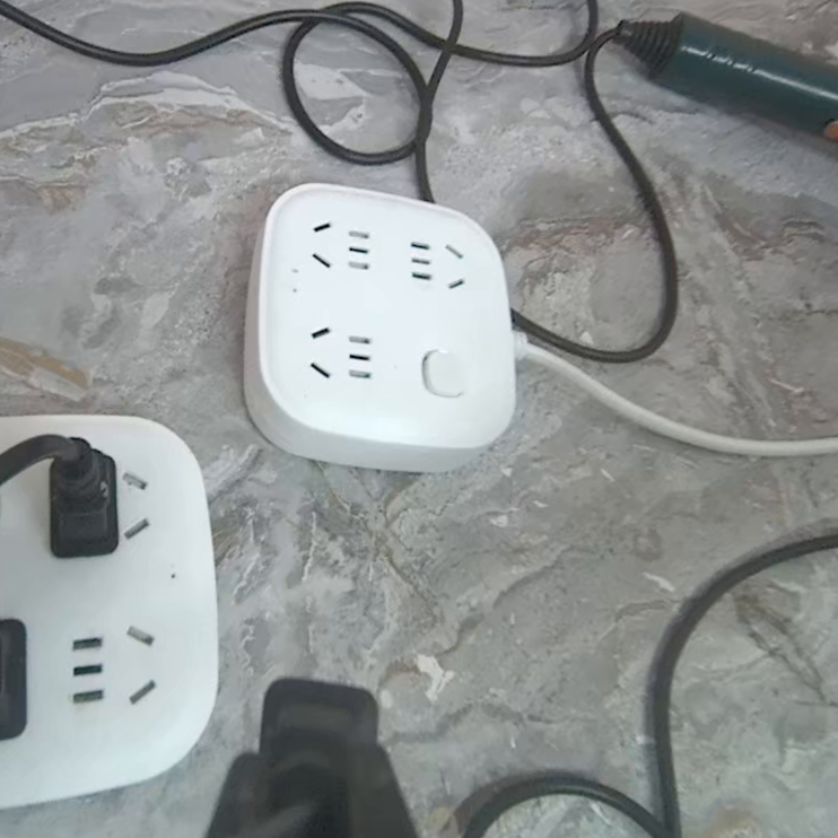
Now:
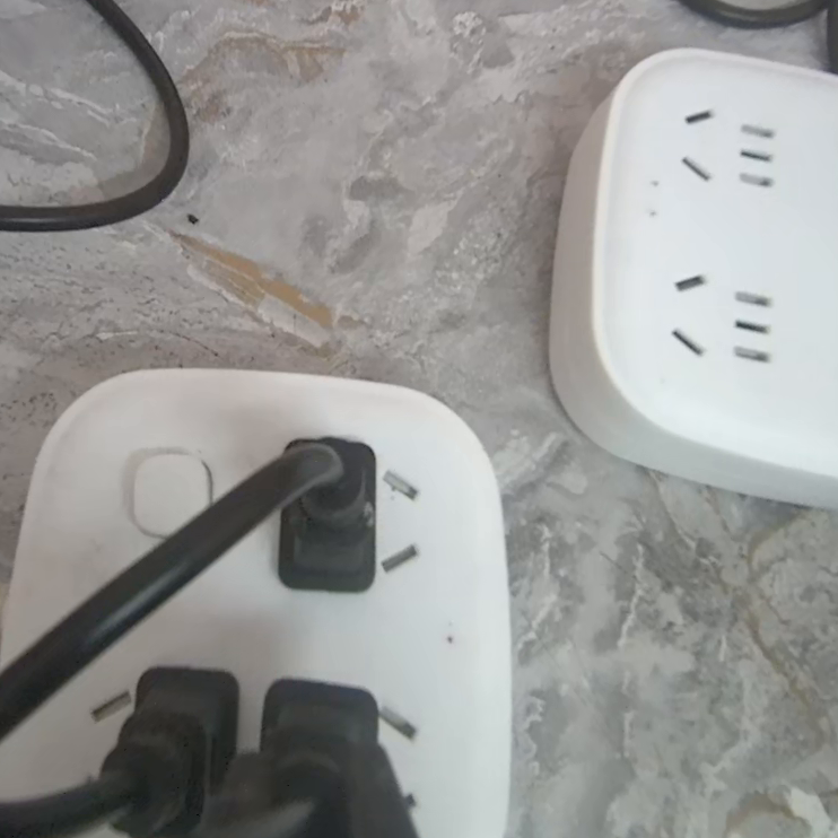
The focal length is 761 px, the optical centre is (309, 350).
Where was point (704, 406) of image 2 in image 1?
[332, 409]
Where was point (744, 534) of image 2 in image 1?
[381, 496]
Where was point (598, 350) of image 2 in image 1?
[264, 380]
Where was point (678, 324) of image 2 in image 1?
[313, 359]
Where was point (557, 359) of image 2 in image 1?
[249, 393]
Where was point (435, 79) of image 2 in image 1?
[155, 206]
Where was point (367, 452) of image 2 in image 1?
[108, 458]
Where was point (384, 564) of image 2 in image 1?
[126, 534]
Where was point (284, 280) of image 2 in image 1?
[49, 355]
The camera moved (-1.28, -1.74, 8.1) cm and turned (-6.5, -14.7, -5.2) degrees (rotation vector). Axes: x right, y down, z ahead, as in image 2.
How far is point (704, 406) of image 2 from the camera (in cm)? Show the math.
Same point in image 1: (332, 409)
Lens distortion: small
Corrected for the turn = (332, 409) rotated by (6.5, 14.7, 5.2) degrees = (531, 334)
Disparity in x = 531 - 704 = -173 px
Pixels from centre = 531 - 309 = 222 px
Depth = (focal length * move right - pixels from centre * move ahead) / disparity = (761 * (-1.28) - 222 * 8.1) / (-173) = (-974.08 - 1798.2) / (-173) = -2772.28 / (-173) = 16.0 cm
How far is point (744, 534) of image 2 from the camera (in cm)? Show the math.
Same point in image 1: (381, 496)
Lens distortion: small, but non-square pixels can throw off triangulation
Depth: about 18.1 cm
